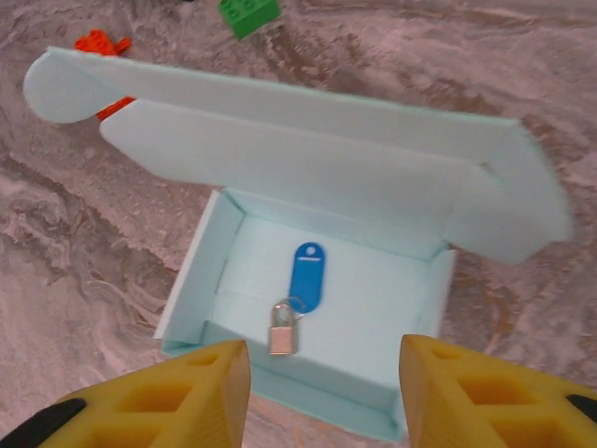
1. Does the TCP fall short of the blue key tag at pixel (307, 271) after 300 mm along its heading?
no
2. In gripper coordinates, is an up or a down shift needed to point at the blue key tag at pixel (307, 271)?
down
